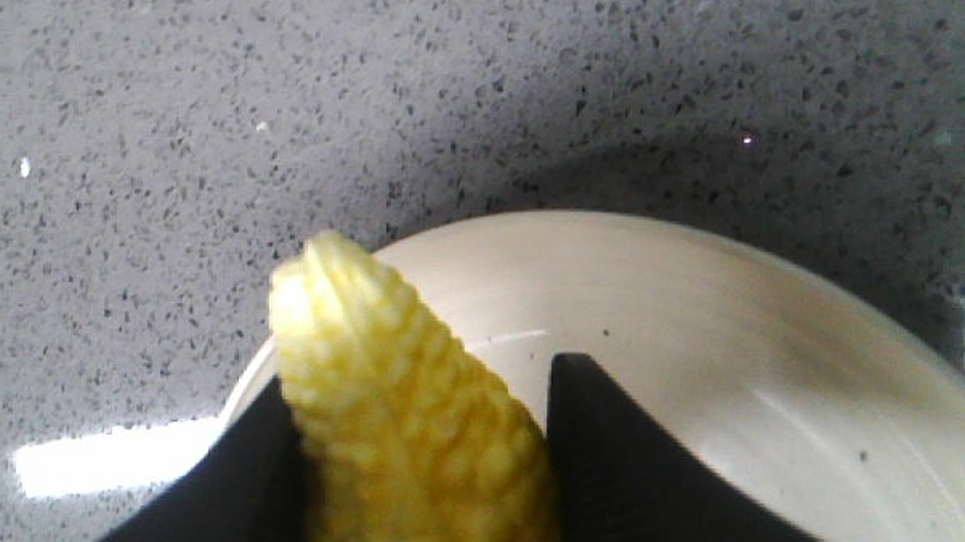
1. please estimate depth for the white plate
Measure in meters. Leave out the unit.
0.158
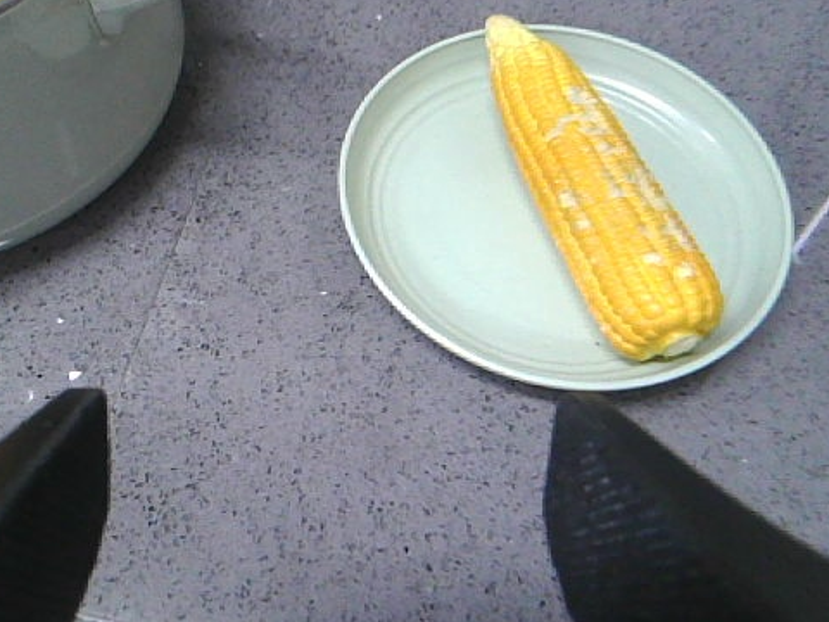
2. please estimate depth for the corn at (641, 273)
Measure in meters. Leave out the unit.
0.329
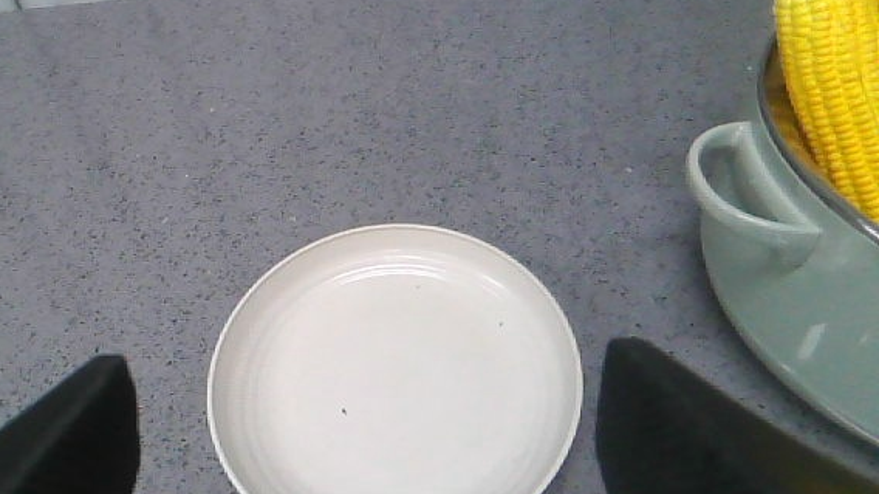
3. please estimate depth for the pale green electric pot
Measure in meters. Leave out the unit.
0.334
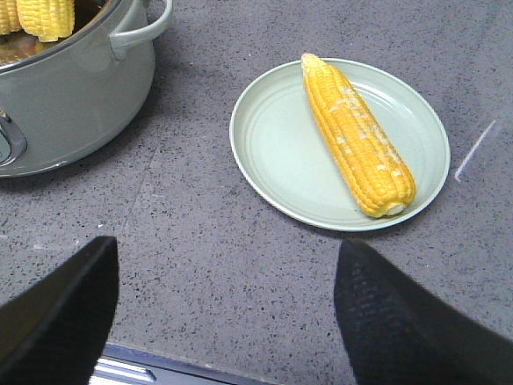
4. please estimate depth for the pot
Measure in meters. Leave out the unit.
0.316
